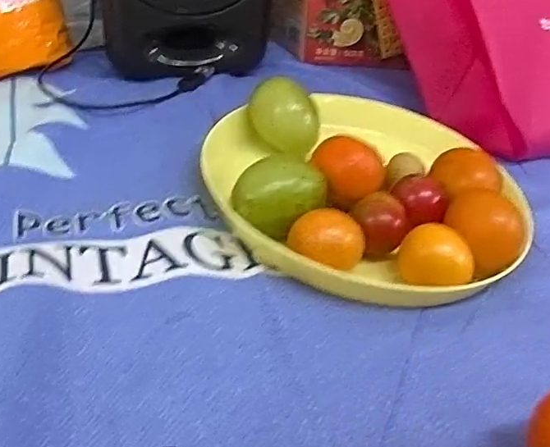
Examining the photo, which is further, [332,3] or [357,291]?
[332,3]

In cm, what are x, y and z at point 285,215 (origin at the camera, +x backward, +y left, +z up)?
(-27.9, -0.5, 0.4)

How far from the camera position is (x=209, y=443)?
0.20 metres

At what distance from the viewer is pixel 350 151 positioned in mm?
305

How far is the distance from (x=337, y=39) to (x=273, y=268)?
0.27 meters

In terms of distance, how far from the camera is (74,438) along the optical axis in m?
0.19

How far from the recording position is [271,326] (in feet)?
0.81

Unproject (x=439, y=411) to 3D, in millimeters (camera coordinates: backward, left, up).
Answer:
(-219, -63, -69)

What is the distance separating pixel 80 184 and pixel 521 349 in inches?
9.20

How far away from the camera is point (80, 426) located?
0.19 metres

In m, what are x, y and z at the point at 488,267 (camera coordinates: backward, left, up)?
(-0.284, -0.102, -0.019)

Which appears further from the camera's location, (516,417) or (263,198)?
(263,198)

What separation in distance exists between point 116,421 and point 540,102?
1.140 feet

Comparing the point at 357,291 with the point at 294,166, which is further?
the point at 294,166

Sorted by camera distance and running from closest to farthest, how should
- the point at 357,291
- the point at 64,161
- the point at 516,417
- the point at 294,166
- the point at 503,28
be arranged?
1. the point at 516,417
2. the point at 357,291
3. the point at 294,166
4. the point at 64,161
5. the point at 503,28

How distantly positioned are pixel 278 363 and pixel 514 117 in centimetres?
24.3

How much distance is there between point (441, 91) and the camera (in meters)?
0.41

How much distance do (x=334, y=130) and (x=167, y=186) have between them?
0.414 ft

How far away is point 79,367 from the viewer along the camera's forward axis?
0.21 meters

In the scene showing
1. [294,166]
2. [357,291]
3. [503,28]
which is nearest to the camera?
[357,291]

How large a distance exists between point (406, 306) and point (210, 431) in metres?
0.11

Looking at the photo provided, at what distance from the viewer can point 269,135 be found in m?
0.35

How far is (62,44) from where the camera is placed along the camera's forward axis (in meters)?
0.43
